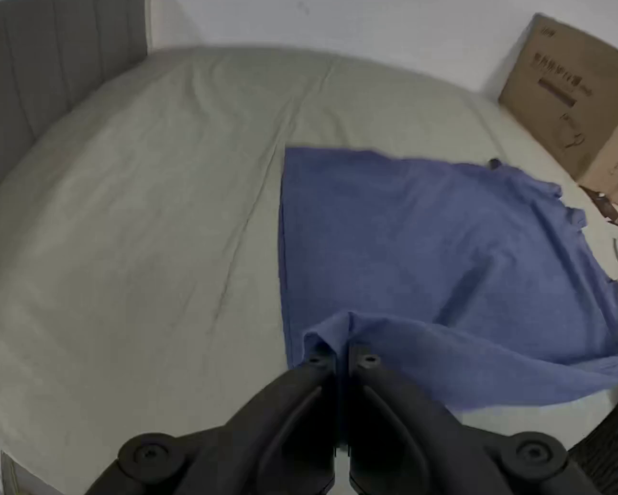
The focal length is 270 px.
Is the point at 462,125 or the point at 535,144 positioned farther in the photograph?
the point at 535,144

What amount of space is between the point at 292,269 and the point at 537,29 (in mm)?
1348

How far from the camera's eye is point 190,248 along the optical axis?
27.5 cm

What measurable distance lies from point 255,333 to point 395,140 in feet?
1.361

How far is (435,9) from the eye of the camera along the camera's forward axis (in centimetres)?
66.4

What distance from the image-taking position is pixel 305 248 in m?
0.284

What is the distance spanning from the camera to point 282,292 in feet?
0.844

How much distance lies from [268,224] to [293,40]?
0.885 m

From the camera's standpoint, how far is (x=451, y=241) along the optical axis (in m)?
0.309

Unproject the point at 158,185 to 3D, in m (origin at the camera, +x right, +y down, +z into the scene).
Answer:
(-0.202, -0.078, 0.324)

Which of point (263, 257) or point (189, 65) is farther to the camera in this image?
point (189, 65)

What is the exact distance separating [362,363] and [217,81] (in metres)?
0.678

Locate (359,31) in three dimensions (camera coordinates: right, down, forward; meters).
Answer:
(0.162, -0.787, 0.771)

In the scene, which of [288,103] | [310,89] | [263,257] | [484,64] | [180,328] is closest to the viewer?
[180,328]

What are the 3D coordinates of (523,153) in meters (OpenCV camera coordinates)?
(0.598, -0.261, 0.573)

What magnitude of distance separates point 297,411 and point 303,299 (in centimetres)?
18.0

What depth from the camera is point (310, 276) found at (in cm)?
26.3

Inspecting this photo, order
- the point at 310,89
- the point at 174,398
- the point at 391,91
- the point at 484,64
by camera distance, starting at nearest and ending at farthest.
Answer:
the point at 174,398, the point at 310,89, the point at 391,91, the point at 484,64

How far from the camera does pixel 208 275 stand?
0.259 meters

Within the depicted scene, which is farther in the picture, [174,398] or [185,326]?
[185,326]

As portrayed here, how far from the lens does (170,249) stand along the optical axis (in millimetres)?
271

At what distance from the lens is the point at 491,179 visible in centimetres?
40.5

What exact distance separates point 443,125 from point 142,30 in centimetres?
104.6
